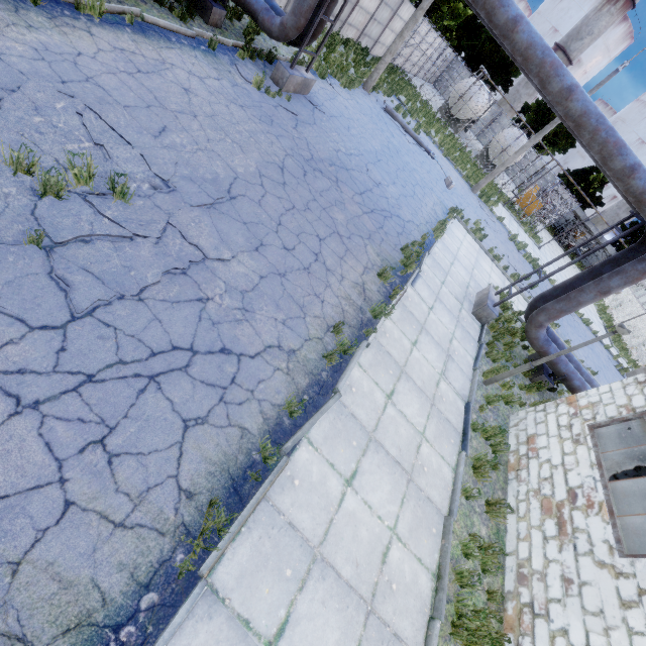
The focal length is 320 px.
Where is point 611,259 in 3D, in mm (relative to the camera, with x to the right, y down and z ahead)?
(8629, -1889, 9672)

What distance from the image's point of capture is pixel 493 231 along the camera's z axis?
2000cm

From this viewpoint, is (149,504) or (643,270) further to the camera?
(643,270)

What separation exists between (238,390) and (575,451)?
7.09 m

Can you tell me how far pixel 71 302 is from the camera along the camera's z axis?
12.3 ft

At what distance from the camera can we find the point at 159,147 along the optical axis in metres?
5.84

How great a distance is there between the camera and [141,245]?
15.1 ft

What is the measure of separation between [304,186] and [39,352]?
22.5ft

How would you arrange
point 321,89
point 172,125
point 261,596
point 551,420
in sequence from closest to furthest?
point 261,596 < point 172,125 < point 551,420 < point 321,89

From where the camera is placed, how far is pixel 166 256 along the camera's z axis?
15.5 feet

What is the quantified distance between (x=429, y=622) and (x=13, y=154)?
8.37 metres

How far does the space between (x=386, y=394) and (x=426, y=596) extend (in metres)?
3.06

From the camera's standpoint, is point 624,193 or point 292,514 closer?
point 292,514

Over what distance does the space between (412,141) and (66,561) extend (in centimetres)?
2136

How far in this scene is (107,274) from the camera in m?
4.17

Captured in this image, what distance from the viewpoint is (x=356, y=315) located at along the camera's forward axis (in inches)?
277

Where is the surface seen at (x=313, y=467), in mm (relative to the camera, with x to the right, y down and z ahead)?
(-136, 2058, 4590)

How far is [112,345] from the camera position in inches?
149

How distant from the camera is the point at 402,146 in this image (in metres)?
16.7

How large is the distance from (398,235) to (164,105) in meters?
7.16

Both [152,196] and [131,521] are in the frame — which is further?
[152,196]

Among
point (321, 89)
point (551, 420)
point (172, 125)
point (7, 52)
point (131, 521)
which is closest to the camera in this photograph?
point (131, 521)

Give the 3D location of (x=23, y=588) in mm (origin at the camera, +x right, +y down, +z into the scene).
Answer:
(-2356, 2094, 2543)
